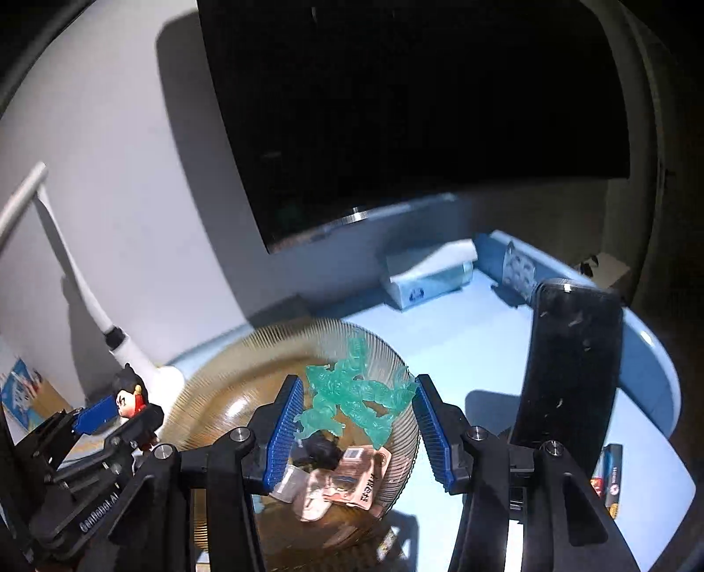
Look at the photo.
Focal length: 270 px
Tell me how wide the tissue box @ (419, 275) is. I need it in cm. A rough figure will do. Best guess: 8 cm.
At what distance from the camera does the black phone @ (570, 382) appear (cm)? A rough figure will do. 13 cm or so.
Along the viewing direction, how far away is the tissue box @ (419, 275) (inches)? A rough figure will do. About 15 in from the camera.
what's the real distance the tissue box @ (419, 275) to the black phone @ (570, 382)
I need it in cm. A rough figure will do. Looks like 27 cm.
